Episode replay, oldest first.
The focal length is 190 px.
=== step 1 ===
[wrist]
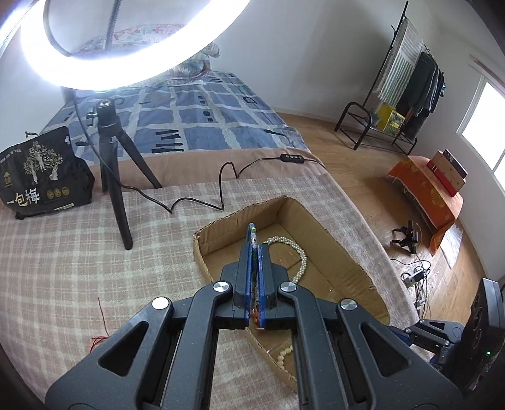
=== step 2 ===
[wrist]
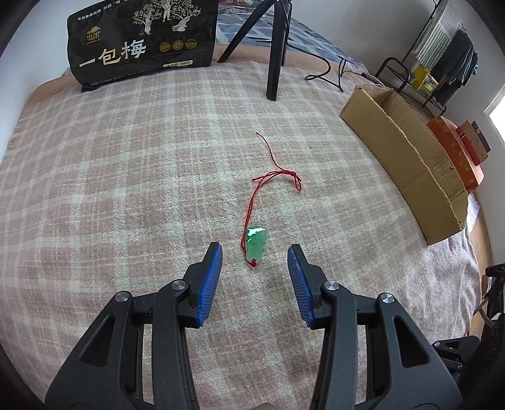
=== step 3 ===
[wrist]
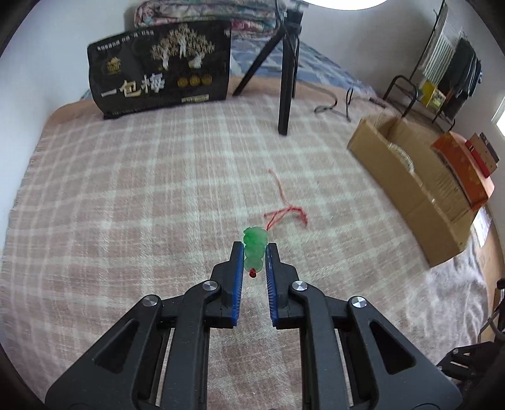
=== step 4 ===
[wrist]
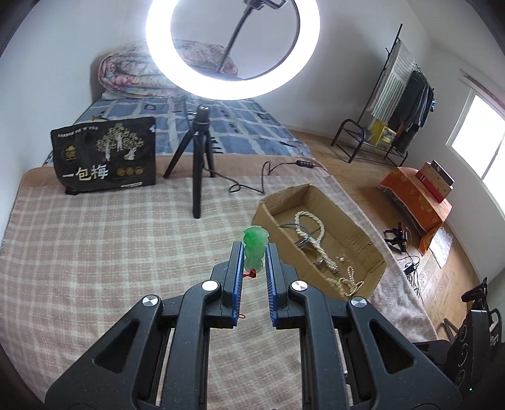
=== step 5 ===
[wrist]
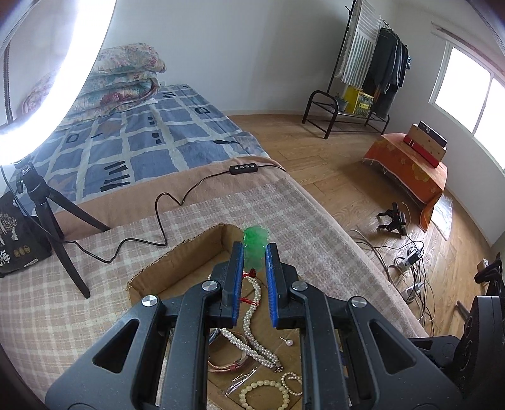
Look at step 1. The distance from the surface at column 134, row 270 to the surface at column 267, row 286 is 23 cm.
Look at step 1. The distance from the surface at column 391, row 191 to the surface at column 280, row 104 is 121 cm.
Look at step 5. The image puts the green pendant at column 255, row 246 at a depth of 12 cm.
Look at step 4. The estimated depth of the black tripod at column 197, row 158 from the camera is 33 cm.
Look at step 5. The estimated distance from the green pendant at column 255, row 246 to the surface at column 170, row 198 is 29 cm.
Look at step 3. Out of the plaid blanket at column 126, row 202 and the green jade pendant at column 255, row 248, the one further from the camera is the plaid blanket.
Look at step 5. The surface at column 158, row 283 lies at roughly 21 cm from the camera.
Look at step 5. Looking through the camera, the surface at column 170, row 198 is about 36 cm away.
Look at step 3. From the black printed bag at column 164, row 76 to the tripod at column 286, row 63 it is 18 cm.
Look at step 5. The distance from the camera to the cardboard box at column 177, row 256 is 23 cm.
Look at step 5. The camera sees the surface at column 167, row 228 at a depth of 31 cm.
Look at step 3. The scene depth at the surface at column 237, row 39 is 69 cm.
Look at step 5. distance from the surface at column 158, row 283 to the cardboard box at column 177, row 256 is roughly 5 cm
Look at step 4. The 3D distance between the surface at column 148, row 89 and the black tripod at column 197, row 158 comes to 78 cm.
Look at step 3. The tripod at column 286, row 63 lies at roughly 23 cm from the camera.
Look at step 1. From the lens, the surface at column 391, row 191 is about 126 cm away.
